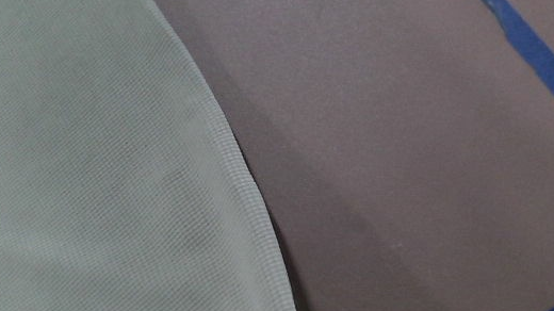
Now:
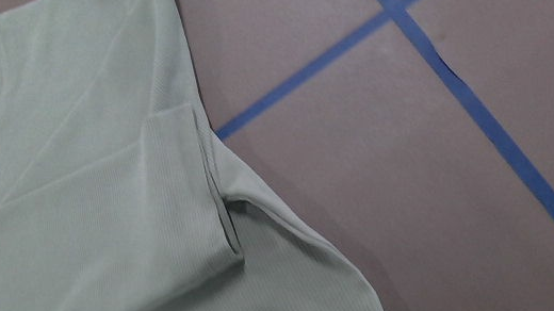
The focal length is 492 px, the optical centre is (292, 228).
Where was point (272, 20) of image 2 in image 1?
out of view
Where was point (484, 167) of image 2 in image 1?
out of view
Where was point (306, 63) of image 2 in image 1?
out of view
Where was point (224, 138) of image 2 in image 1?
out of view
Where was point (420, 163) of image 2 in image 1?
out of view
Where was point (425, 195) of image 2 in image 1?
out of view
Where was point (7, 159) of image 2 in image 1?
out of view
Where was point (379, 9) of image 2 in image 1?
out of view
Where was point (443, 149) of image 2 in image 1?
out of view
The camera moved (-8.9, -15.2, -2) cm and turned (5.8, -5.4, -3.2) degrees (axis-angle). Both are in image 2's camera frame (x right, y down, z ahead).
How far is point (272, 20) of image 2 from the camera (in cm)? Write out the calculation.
Same point in image 1: out of view, so can't triangulate
Estimated depth ≈ 35.7 cm
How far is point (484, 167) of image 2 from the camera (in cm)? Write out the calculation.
Same point in image 1: out of view, so can't triangulate
Estimated depth ≈ 28.4 cm
